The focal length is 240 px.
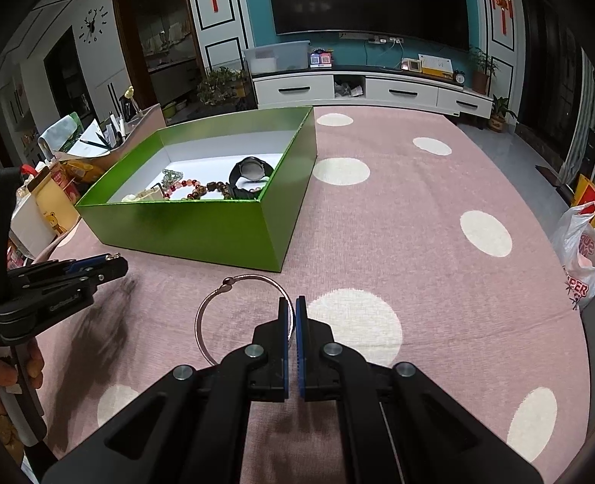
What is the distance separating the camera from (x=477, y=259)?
0.570 feet

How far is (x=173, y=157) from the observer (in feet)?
1.19

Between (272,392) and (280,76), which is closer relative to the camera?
(272,392)

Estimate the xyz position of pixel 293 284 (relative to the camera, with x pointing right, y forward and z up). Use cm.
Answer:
(-0.3, 18.4, -3.3)

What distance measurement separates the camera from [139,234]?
7.78 inches

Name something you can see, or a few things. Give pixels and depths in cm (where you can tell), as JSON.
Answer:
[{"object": "thin bangle", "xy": [235, 313]}, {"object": "tabletop", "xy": [430, 244], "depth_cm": 19.3}]

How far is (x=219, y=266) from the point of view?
7.98 inches

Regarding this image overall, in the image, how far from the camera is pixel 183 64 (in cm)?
249.2

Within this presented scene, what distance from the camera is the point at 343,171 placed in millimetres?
285

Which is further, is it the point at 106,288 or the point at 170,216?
the point at 106,288

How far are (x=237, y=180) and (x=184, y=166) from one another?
15.7 centimetres

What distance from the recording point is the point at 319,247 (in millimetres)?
206

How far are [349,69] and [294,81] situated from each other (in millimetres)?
427

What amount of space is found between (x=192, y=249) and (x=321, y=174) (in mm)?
176

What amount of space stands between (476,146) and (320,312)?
44.0cm

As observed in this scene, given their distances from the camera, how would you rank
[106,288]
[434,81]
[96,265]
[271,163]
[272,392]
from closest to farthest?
1. [272,392]
2. [96,265]
3. [106,288]
4. [271,163]
5. [434,81]

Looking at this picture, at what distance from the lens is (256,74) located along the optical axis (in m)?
1.43

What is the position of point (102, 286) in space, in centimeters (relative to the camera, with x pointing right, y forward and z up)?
(-22.6, 19.9, -5.1)
